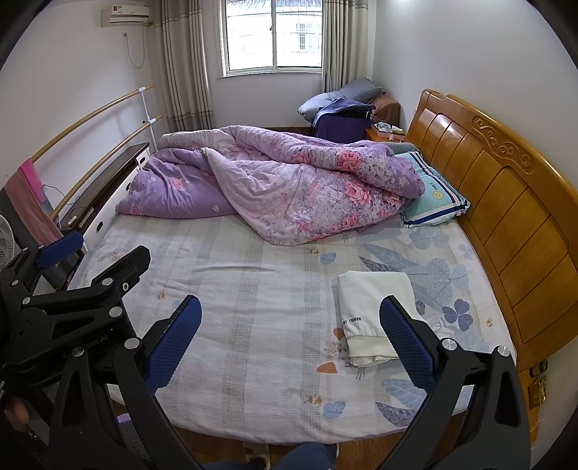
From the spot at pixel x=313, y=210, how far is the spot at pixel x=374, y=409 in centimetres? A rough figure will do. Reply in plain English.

Measured point to point, the spot at pixel x=313, y=210 and the spot at pixel x=374, y=409 are 76 cm apart.

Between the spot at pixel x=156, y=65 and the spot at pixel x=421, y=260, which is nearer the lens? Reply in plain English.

Of the spot at pixel x=421, y=260 and the spot at pixel x=156, y=65, the lower depth value goes to the spot at pixel x=421, y=260.

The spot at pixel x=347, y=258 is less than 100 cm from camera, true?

Yes.

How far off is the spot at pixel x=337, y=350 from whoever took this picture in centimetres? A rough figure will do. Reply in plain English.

In camera coordinates, the spot at pixel x=337, y=350 has a depth of 60 cm.

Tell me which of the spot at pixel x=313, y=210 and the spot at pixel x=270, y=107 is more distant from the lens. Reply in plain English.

For the spot at pixel x=313, y=210 versus the spot at pixel x=270, y=107, the deeper object is the spot at pixel x=270, y=107.

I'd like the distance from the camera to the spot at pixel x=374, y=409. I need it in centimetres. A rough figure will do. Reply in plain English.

The camera's distance to the spot at pixel x=374, y=409 comes out to 45 cm.

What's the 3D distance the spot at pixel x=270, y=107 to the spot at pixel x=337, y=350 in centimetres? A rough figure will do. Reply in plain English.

The distance of the spot at pixel x=270, y=107 from the spot at pixel x=337, y=350 is about 311 cm.

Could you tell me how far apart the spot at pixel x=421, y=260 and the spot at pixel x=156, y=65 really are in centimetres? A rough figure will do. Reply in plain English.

The 3D distance between the spot at pixel x=421, y=260 and the spot at pixel x=156, y=65 comes to 380 cm.

